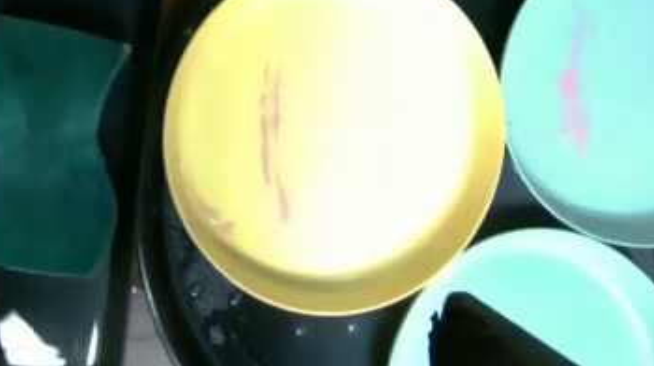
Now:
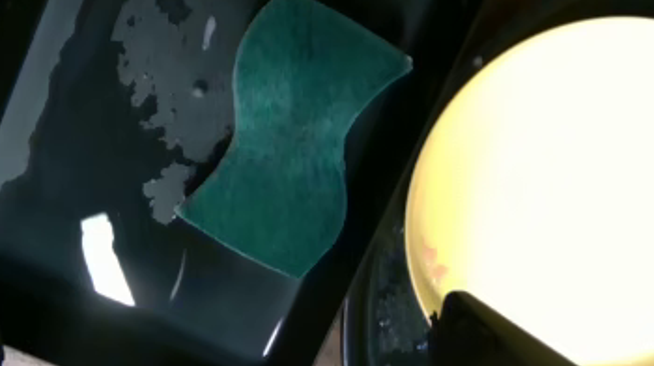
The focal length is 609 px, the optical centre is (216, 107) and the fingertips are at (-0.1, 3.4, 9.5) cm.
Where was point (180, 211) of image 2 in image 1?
out of view
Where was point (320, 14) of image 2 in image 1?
[26, 29]
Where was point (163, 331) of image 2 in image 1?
out of view
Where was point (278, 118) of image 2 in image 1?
[20, 136]
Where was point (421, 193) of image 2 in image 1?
[185, 160]
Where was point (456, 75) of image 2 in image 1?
[171, 48]
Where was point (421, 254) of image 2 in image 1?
[203, 216]
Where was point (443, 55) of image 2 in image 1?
[156, 33]
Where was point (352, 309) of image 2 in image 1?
[153, 285]
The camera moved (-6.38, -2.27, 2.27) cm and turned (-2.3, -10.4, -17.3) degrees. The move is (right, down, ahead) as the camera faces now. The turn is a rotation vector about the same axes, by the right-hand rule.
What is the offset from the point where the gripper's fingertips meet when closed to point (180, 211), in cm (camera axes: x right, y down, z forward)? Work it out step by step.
Same point in image 1: out of view, so can't triangulate
Depth by eye ≈ 27.2 cm
Right of the camera = (x − centre x) × depth / focal length = (180 − 216) × 27.2 / 609 = -1.6 cm
Down from the camera = (y − centre y) × depth / focal length = (211 − 107) × 27.2 / 609 = 4.6 cm
From the fingertips = (right, down, depth) − fingertips = (-1.6, 4.6, 27.2) − (-0.1, 3.4, 9.5) = (-1.5, 1.2, 17.7) cm
Would the fingertips close on that exact spot? no
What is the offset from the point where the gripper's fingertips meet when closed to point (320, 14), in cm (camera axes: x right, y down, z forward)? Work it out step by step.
Same point in image 1: (26, 29)
Lens distortion: small
Without the rotation = (26, 29) rotated by (2.3, 10.4, 17.3) degrees = (174, -28)
Disparity in x = 174 − 320 = -146 px
Pixels from centre = 174 − 216 = -42 px
Depth = (focal length × move right − pixels from centre × move ahead) / disparity = (609 × (-6.38) − (-42) × 2.27) / (-146) = (-3885.42 − (-95.34)) / (-146) = -3790.08 / (-146) = 26.0 cm
Right of the camera = (x − centre x) × depth / focal length = (320 − 216) × 26.0 / 609 = 4.4 cm
Down from the camera = (y − centre y) × depth / focal length = (14 − 107) × 26.0 / 609 = -4.0 cm
From the fingertips = (right, down, depth) − fingertips = (4.4, -4.0, 26.0) − (-0.1, 3.4, 9.5) = (4.5, -7.4, 16.5) cm
Would the fingertips close on that exact spot? no
